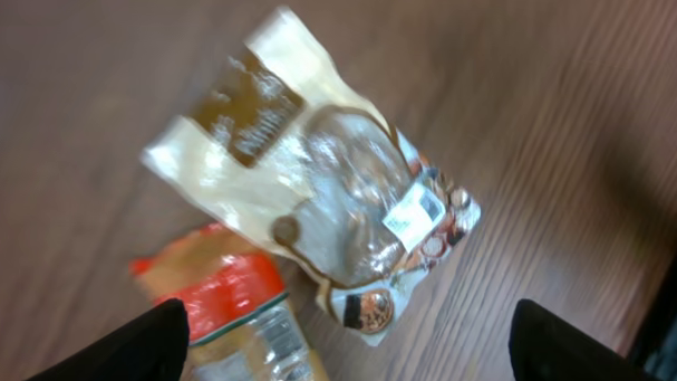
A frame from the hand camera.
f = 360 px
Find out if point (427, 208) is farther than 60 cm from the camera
nope
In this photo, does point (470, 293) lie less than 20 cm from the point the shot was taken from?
nope
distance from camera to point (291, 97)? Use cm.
approx. 27.7 cm
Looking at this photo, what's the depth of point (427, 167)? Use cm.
approx. 30.6 cm
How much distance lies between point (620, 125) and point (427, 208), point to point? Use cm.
approx. 22.2 cm
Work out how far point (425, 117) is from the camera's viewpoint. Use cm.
approx. 31.5 cm
